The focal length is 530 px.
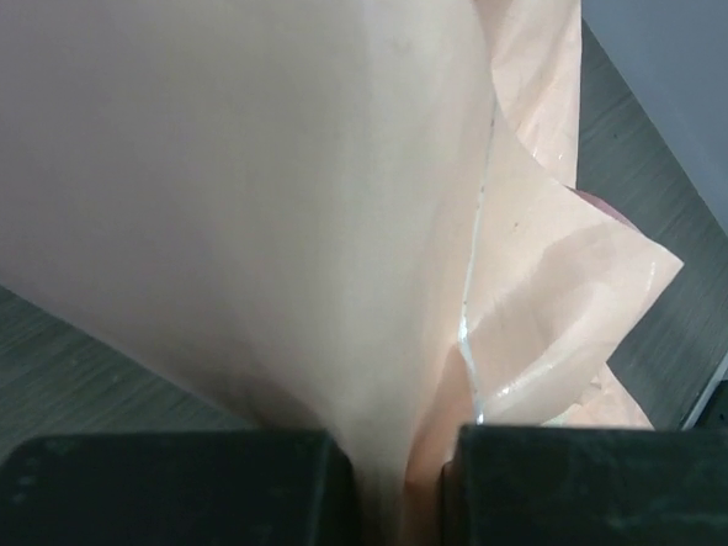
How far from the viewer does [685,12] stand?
553mm

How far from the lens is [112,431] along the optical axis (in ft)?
1.08

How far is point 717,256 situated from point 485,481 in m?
0.71

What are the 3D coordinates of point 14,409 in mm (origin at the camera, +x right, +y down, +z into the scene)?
(-194, 76, 316)

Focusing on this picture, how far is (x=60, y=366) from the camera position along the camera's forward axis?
1.083 feet

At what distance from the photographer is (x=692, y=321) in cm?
55.2

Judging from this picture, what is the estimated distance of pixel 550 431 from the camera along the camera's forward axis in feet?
0.11

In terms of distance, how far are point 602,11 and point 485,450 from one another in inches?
28.50

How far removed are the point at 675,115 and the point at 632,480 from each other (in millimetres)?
724

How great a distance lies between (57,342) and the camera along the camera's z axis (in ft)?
1.09

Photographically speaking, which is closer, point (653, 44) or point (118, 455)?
point (118, 455)

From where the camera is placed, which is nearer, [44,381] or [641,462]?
[641,462]

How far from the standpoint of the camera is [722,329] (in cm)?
56.8

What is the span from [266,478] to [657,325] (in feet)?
1.94

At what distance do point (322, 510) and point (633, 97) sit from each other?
708mm

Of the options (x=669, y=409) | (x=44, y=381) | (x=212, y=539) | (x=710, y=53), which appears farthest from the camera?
(x=710, y=53)

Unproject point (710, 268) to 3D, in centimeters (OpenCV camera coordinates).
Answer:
(41.1, -0.6, 58.8)

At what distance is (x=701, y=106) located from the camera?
1.938ft

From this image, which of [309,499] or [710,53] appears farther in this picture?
[710,53]

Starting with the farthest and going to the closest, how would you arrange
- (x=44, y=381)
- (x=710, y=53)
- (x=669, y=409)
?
1. (x=710, y=53)
2. (x=669, y=409)
3. (x=44, y=381)

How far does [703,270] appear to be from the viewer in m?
0.58

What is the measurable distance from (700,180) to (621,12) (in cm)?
22.5

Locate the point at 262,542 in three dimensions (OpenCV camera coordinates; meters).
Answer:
(-0.006, 0.015, 0.030)
